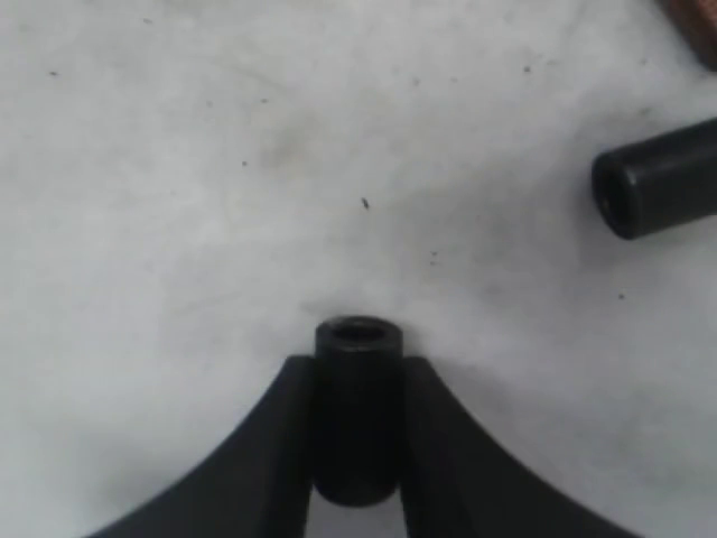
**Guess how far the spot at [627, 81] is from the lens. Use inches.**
4.4

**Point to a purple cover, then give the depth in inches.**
Not in this picture.

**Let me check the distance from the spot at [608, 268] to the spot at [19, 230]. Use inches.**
4.8

